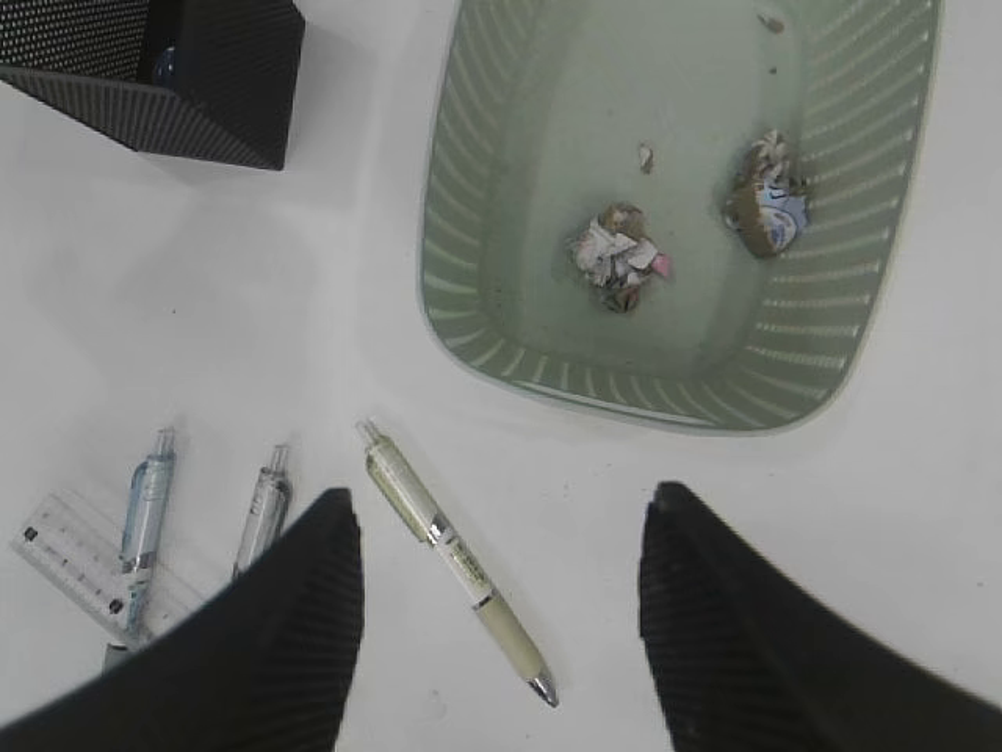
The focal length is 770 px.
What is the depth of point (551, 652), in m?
0.339
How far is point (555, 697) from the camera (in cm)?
33.3
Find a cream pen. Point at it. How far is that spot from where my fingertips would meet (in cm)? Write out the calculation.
Where the fingertips would meet: at (496, 508), depth: about 12.1 cm
Cream pen: at (456, 566), depth: about 33.4 cm
Forward = object depth - fingertip depth = 33.4 - 12.1 = 21.3 cm
Right of the fingertips: about -1.9 cm
Down from the fingertips: about 7.0 cm
Total distance = sqrt(forward^2 + right^2 + down^2) = sqrt(21.3^2 + (-1.9)^2 + 7.0^2) = 22.5 cm
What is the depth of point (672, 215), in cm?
34.0
